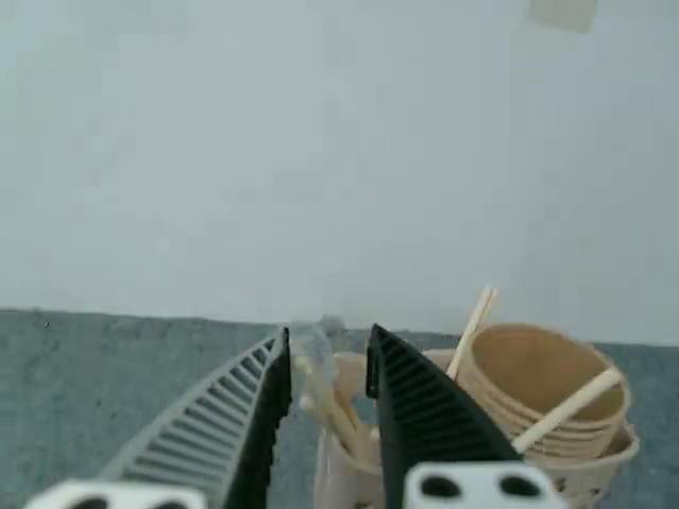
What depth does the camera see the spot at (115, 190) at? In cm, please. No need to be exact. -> 46
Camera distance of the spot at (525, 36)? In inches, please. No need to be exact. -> 16
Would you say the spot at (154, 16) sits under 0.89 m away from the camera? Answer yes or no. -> yes
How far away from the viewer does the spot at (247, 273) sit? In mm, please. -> 523
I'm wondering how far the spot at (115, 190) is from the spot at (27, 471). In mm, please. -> 248
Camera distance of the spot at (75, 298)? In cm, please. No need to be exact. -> 54
